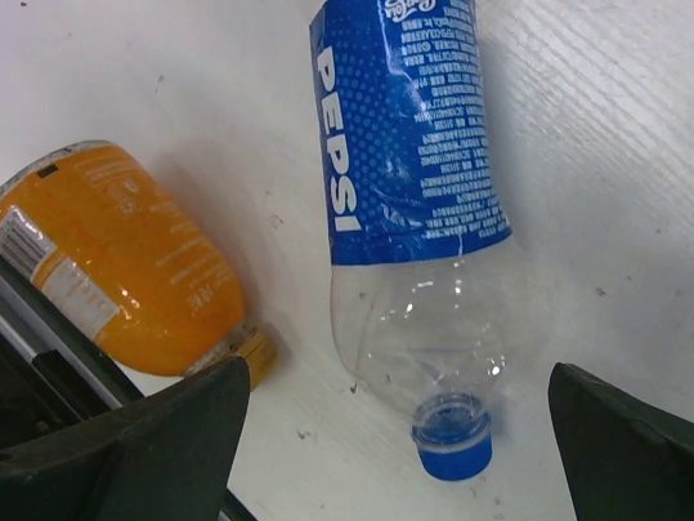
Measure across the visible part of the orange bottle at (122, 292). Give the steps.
Physical size ≈ 6.2 cm
Edges: (84, 333), (192, 219)
Size in the image = √((192 − 84)² + (333 − 219)²) = 157 px
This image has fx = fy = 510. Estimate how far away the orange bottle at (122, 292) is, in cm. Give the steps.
Depth = focal length × physical size / size in the image = 510 × 6.2 / 157 = 20.1 cm
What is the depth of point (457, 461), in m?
0.194
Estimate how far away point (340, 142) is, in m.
0.152
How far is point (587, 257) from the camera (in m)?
0.186
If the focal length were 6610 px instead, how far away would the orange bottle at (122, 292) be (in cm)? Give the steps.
Depth = focal length × physical size / size in the image = 6610 × 6.2 / 157 = 261.0 cm
